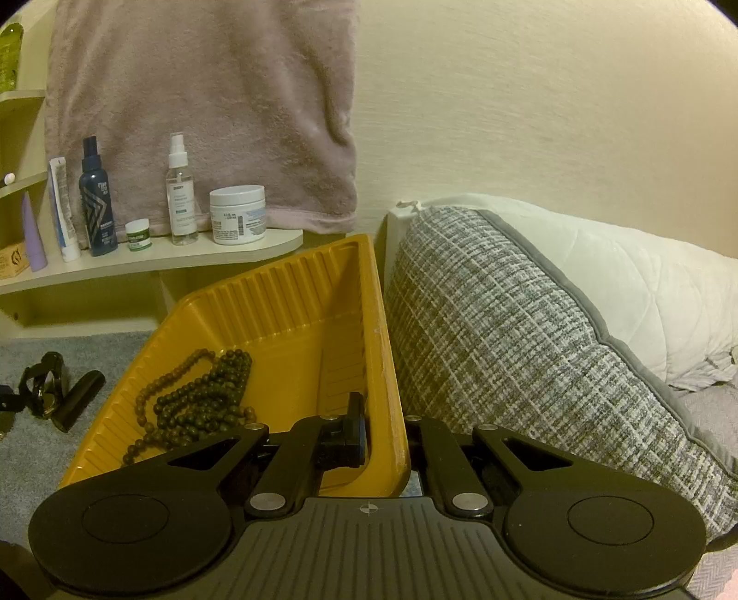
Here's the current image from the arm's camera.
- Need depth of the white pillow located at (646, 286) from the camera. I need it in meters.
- 0.375 m
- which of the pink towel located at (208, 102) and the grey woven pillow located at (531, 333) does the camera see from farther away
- The pink towel
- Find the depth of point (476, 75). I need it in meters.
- 0.383 m
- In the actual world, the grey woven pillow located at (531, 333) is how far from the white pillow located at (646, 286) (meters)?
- 0.343 m
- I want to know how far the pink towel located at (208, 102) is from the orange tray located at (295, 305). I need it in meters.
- 0.264 m
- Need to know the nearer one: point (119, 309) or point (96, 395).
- Point (96, 395)
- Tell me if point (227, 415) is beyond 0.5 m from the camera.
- No
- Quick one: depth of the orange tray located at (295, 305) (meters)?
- 0.325 m
